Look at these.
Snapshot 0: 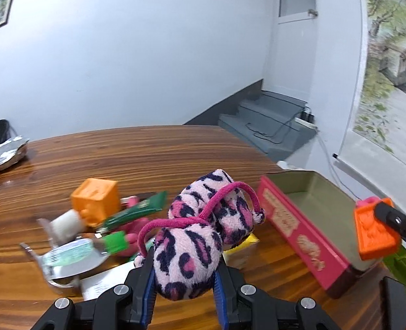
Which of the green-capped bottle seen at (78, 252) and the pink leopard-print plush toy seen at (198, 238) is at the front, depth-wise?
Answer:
the pink leopard-print plush toy
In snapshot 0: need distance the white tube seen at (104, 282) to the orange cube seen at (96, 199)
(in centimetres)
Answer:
approx. 11.0 cm
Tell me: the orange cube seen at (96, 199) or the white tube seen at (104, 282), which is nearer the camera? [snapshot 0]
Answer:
the white tube
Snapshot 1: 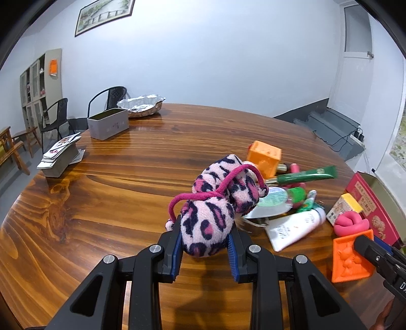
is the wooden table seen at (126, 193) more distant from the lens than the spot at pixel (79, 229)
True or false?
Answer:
true
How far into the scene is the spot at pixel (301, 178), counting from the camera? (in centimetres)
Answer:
approx. 20.8 cm
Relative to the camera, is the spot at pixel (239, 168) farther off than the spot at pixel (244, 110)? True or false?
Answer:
false
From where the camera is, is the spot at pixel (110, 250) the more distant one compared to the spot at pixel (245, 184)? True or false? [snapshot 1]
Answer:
true
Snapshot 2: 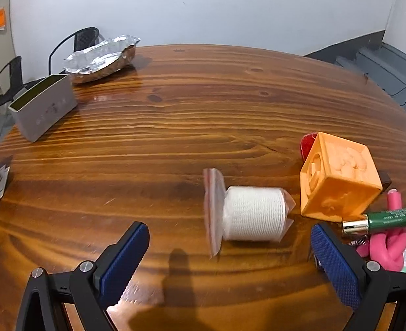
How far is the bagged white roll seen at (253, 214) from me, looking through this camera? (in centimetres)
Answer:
approx. 12.0 cm
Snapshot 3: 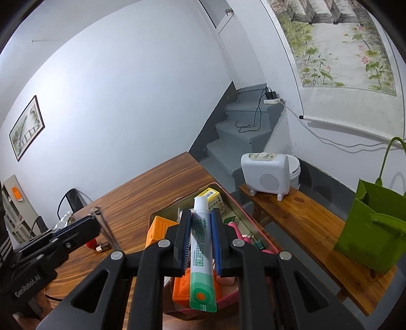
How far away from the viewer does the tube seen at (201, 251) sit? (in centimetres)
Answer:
approx. 10.3 cm
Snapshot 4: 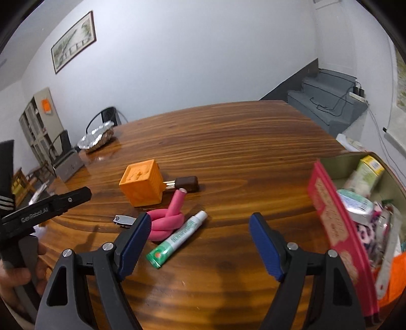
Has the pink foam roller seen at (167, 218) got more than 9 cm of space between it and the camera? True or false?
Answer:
true
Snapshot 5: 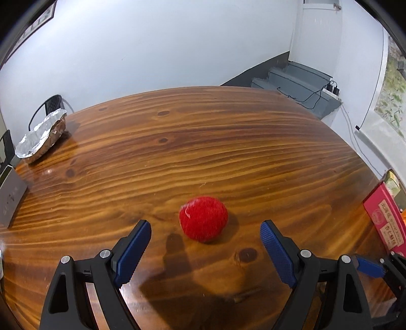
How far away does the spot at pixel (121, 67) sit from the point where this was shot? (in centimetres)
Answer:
approx. 109.8 cm
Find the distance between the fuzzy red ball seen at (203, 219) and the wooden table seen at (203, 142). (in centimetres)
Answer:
approx. 15.4 cm
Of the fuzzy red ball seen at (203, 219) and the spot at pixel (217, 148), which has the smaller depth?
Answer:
the fuzzy red ball seen at (203, 219)
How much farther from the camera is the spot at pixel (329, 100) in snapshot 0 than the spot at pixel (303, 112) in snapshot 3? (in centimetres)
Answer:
34.6 cm
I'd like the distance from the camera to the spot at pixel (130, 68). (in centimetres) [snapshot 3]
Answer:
approx. 147.3 cm
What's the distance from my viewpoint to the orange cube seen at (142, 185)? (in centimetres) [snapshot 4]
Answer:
approx. 22.3 cm
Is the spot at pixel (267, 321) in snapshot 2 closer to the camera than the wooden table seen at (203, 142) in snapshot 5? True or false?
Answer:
true
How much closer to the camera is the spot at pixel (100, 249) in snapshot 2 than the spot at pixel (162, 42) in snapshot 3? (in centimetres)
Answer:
127.8 cm
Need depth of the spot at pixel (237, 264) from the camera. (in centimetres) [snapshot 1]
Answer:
approx. 6.9 cm
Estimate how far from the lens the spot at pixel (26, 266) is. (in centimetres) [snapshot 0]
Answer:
approx. 15.9 cm
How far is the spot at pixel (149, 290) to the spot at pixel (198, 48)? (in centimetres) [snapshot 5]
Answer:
approx. 174.3 cm
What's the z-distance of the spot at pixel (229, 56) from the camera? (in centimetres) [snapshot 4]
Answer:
approx. 132.3 cm
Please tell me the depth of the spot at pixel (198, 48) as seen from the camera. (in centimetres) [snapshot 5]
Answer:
approx. 114.9 cm
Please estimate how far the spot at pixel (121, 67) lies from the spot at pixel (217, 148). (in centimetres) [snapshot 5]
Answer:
approx. 161.7 cm
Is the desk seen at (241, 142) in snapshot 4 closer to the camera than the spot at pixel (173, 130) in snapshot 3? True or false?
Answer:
true
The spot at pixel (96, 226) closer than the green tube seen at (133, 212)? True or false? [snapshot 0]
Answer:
false
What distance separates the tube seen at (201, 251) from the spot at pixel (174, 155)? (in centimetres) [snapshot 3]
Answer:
approx. 197.1 cm
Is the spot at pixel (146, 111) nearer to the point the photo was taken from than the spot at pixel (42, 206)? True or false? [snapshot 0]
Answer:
false
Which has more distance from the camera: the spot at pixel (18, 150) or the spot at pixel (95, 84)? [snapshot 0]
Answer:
the spot at pixel (95, 84)
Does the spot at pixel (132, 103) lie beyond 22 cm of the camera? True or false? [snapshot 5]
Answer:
true
